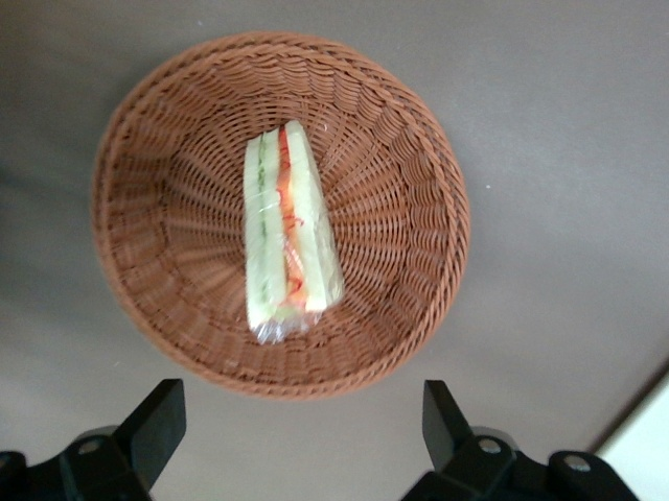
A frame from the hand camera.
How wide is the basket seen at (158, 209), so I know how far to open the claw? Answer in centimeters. approx. 28.8 cm
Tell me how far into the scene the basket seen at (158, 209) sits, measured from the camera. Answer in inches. approx. 13.9 in
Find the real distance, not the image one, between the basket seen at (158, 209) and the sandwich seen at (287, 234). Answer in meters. approx. 0.155 m
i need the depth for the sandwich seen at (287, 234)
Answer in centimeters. approx. 26.3 cm
